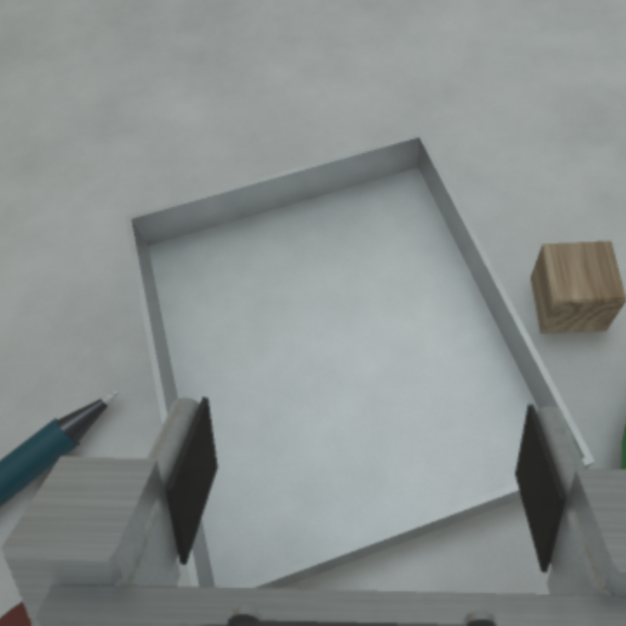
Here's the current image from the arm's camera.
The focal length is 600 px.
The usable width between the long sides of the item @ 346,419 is 14cm.
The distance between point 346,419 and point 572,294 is 10cm.
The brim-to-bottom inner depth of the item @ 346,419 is 2cm.
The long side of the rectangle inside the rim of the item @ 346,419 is 16cm.
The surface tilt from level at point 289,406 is 0 degrees.
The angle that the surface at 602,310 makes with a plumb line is 1 degree.
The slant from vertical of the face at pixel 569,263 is 90 degrees.
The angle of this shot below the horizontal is 61 degrees.
